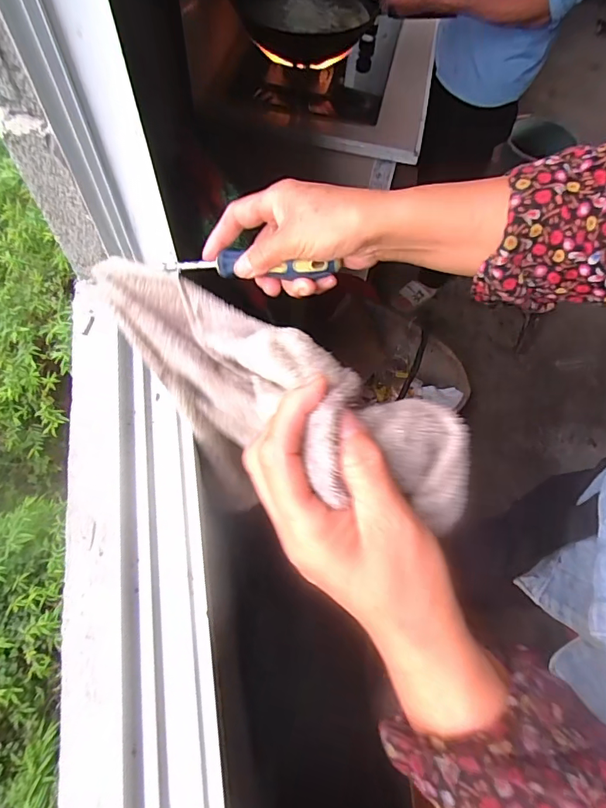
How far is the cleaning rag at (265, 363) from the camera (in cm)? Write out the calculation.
Endpoints: (93, 280), (470, 454)
Actual span ≈ 28.1 cm
Span in pixels = √((470 - 93)² + (454 - 280)²) = 415 px
Focal length ≈ 460 px
Distance = focal length × actual span / span in pixels = 460 × 28.1 / 415 = 31.1 cm
